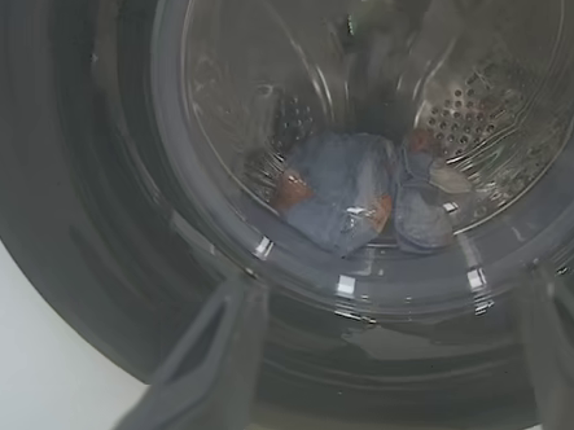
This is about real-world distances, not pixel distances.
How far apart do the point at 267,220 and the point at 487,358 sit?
7.31 inches

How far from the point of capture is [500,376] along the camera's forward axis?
16.13 inches

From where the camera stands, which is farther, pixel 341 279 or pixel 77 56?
pixel 341 279

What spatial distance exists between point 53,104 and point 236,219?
134 mm

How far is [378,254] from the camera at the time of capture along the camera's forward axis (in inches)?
19.34

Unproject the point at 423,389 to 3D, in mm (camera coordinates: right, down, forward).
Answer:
(94, 121, 420)

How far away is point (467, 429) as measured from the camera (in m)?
0.422

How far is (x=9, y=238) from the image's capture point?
38.7cm

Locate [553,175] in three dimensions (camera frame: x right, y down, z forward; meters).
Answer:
(0.185, -0.027, 0.409)

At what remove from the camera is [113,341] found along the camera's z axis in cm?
41.4

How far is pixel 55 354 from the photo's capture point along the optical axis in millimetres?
460

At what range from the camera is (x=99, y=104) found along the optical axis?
36.7 centimetres

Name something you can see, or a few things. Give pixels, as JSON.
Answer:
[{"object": "steel drum", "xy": [494, 99]}]

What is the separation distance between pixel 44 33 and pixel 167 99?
0.073m

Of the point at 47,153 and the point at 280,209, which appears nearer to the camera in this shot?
the point at 47,153

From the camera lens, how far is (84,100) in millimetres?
363

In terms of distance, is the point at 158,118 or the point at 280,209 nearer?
the point at 158,118

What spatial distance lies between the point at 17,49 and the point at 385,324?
0.881ft
